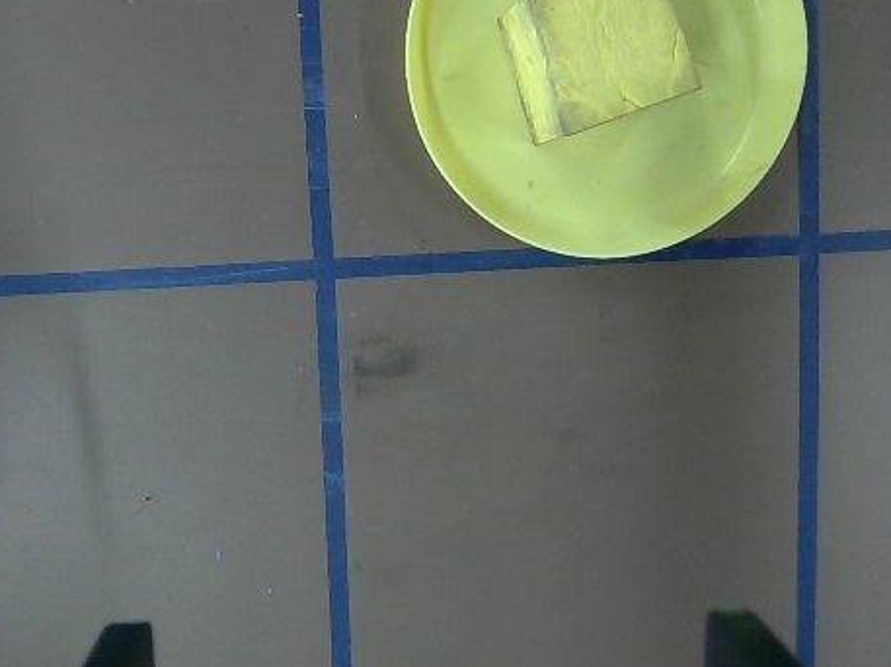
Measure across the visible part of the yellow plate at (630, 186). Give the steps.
Actual size: about 18.6 cm
Edge pixels: (406, 51), (806, 51)
Size in pixels = 806 - 406 = 400 px
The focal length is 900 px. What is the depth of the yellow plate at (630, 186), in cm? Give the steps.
Distance from the camera = focal length * actual size / size in pixels = 900 * 18.6 / 400 = 41.9 cm
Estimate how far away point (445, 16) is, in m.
0.423
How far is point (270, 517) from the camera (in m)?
0.451
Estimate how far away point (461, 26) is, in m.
0.425
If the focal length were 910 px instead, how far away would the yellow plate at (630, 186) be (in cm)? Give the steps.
Distance from the camera = focal length * actual size / size in pixels = 910 * 18.6 / 400 = 42.3 cm
